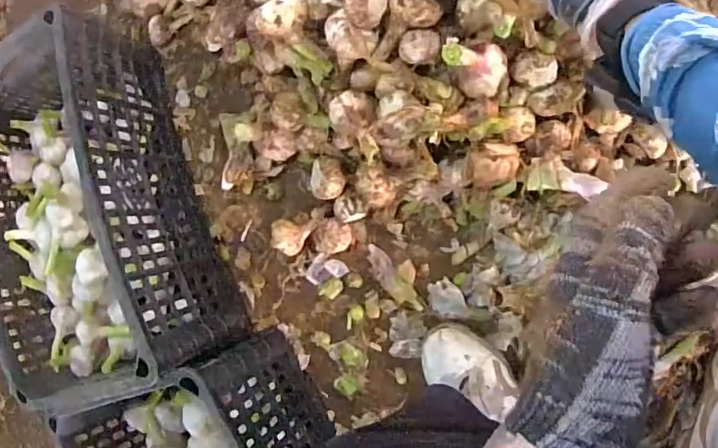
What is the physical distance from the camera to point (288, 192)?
2.275ft

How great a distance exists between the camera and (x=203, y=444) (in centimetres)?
62.9

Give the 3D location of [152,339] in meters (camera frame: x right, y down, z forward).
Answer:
(-0.219, 0.130, 0.513)

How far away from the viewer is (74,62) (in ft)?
1.727

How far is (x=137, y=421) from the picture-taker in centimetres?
66.9

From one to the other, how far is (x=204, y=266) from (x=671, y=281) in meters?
0.578

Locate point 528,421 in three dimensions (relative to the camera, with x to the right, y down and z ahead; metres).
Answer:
(0.061, 0.081, 0.189)

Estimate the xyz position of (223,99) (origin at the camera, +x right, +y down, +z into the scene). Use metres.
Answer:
(-0.193, -0.163, 0.699)

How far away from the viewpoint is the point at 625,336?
0.171 metres

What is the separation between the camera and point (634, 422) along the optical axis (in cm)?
18.1

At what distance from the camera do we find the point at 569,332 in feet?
0.604

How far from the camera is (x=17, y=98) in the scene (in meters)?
0.645

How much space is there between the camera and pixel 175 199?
26.82 inches
